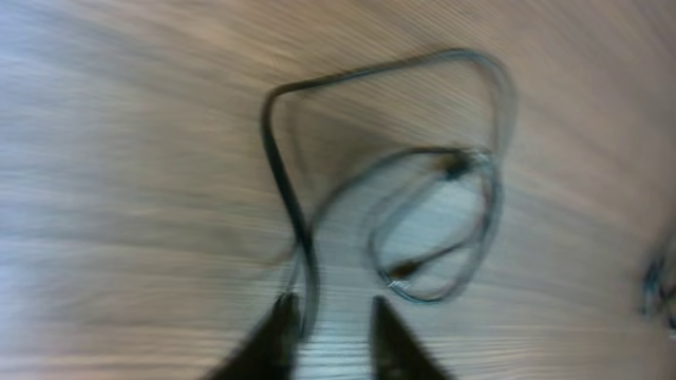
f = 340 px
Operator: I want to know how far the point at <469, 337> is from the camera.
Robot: 28.0 centimetres.
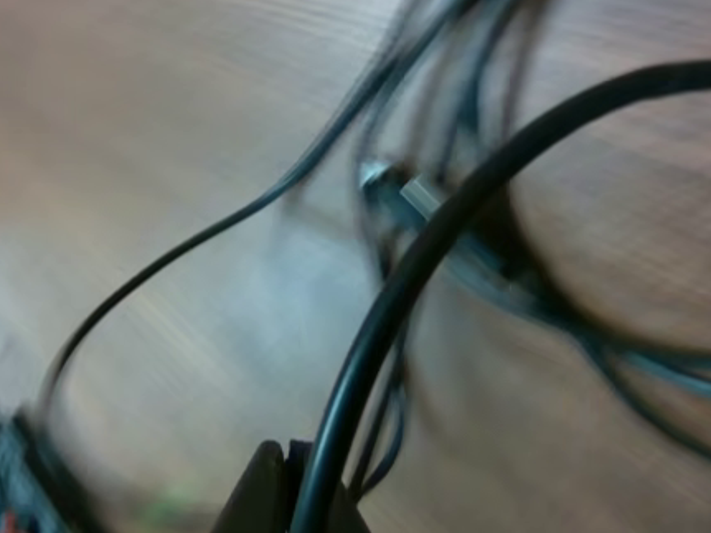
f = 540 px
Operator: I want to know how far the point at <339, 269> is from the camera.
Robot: 16.7 centimetres.
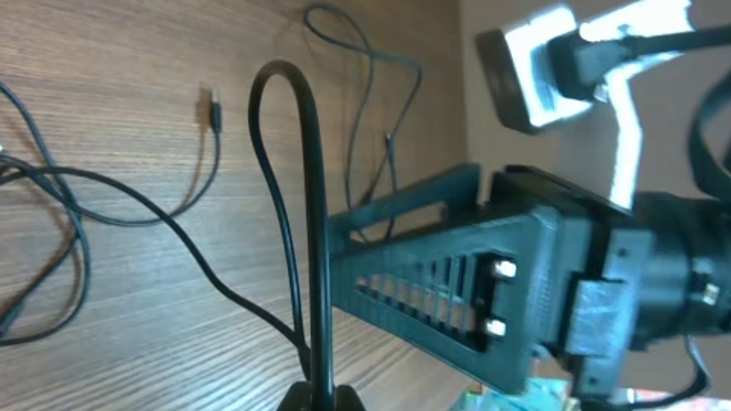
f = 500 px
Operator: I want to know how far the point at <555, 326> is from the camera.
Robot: 16.5 centimetres.
